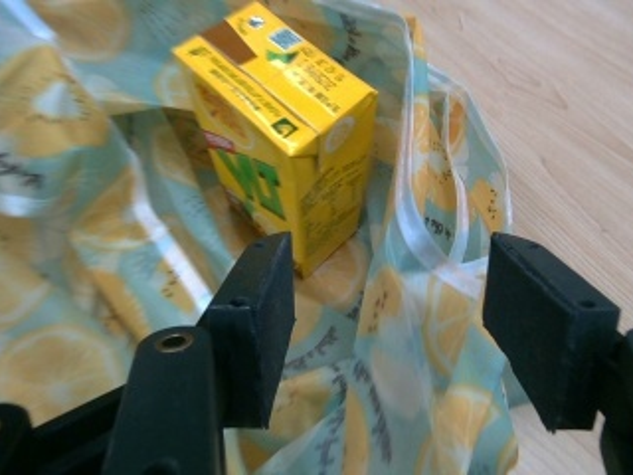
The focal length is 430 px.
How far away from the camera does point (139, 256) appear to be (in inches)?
7.51

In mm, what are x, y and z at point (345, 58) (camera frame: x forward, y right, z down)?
(207, 14, -87)

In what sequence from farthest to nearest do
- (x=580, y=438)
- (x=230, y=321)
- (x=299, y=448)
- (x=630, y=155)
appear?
1. (x=630, y=155)
2. (x=580, y=438)
3. (x=299, y=448)
4. (x=230, y=321)

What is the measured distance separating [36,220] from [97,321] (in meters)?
0.05

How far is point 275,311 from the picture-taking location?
0.279ft

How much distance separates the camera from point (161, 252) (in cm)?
19.1

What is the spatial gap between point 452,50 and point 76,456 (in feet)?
1.06

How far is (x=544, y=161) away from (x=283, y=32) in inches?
7.44

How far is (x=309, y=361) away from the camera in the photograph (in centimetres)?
19.1

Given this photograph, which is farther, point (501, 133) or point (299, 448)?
point (501, 133)

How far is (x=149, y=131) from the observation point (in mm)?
209

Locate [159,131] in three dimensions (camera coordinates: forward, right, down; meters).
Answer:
(0.211, -0.074, -0.050)

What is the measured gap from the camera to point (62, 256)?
187 millimetres

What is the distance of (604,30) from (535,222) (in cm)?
19.7

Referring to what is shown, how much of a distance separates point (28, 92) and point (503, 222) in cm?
19.6

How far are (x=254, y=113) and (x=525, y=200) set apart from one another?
180mm

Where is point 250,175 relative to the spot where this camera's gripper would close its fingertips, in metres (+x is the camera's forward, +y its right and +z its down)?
(0.070, -0.046, -0.032)

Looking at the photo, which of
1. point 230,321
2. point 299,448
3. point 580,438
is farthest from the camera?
point 580,438

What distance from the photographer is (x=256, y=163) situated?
167mm

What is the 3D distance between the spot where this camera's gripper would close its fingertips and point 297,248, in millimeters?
90

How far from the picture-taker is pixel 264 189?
180mm

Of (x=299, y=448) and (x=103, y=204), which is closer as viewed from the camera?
(x=299, y=448)

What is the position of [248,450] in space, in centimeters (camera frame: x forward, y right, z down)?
(17.4, -2.7, 8.5)

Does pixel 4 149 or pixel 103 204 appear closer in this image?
pixel 4 149

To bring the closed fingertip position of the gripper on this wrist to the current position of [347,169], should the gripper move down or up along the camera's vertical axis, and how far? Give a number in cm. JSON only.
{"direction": "up", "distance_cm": 3.4}

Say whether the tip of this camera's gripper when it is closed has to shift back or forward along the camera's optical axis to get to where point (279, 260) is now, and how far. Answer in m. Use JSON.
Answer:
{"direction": "back", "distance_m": 0.019}

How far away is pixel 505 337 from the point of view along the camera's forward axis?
0.09 metres
